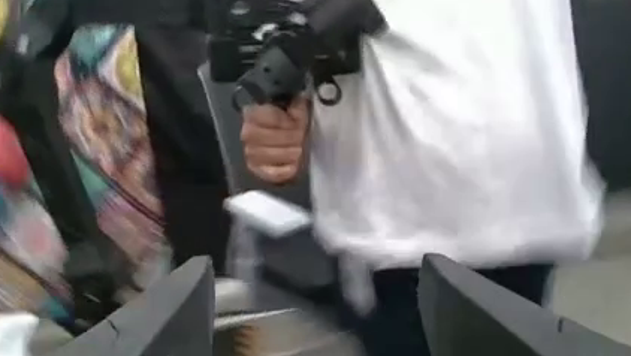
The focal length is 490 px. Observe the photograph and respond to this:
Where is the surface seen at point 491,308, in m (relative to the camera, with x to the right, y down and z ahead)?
(0.028, 0.021, 0.080)

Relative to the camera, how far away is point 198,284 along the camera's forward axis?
87 mm

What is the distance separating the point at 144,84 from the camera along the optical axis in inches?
45.71

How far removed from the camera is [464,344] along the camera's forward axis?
0.283ft

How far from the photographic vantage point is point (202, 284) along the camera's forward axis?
0.090 metres

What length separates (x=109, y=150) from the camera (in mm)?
1164

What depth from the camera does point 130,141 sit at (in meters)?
1.175

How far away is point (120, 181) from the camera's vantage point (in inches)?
46.77

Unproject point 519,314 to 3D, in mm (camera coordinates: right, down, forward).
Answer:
(32, 21, 78)

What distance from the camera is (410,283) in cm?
57.0

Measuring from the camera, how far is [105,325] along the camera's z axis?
6.7 centimetres
